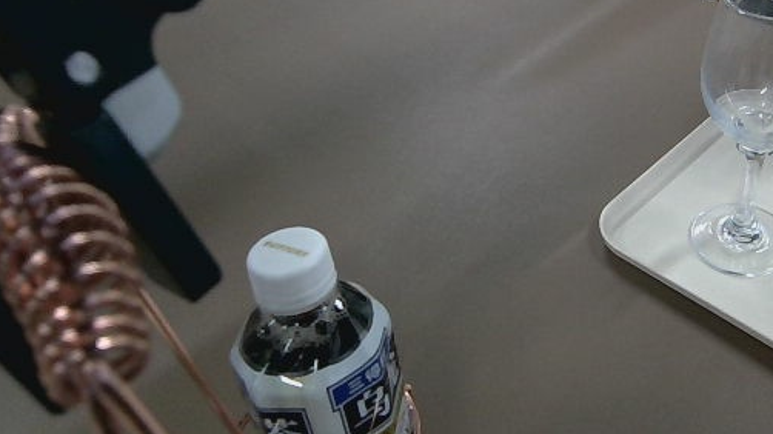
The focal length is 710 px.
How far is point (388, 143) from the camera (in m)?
0.655
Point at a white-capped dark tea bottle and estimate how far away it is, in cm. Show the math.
Pixel: (316, 363)
Edge pixels: (242, 386), (396, 354)
Size in the image = sqrt((396 - 242)^2 + (386 - 354)^2) = 157 px
True size ≈ 6.0 cm
Distance = focal length * true size / size in the image = 710 * 6.0 / 157 = 27.1 cm
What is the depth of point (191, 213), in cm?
61.4
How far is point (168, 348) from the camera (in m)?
0.496
